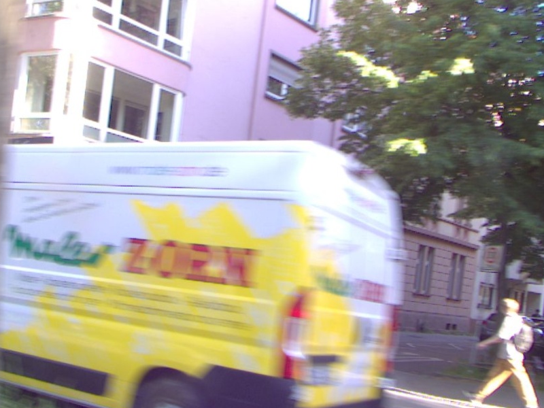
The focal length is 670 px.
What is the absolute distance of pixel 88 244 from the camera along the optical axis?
17.6 feet

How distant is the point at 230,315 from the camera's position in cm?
461

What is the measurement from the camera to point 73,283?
17.5 feet

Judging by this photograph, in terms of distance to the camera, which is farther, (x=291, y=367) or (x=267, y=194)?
(x=267, y=194)

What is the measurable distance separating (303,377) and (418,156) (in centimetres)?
912

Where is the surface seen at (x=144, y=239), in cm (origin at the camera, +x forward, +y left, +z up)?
(512, 99, -26)

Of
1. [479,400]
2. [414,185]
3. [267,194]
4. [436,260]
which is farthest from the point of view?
[436,260]

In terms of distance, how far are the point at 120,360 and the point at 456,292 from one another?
103 ft

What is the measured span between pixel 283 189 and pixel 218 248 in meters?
0.62

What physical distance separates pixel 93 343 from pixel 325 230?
6.60 ft

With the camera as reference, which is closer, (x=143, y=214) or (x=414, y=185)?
(x=143, y=214)

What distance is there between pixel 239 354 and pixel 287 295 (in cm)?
53

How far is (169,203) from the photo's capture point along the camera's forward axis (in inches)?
201

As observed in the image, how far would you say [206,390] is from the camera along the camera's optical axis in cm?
457

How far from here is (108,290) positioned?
515 centimetres

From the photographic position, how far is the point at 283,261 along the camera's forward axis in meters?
4.50

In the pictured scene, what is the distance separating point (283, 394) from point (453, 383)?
11.5m

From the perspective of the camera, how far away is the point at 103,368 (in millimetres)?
5048

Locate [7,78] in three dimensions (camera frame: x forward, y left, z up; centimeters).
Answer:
(362, 144, 65)

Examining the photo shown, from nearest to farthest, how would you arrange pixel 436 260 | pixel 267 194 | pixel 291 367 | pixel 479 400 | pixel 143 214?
1. pixel 291 367
2. pixel 267 194
3. pixel 143 214
4. pixel 479 400
5. pixel 436 260

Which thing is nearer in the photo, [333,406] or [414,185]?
[333,406]

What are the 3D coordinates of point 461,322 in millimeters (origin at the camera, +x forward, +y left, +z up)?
(34608, -9578, -5874)

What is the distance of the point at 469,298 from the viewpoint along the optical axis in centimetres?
3529
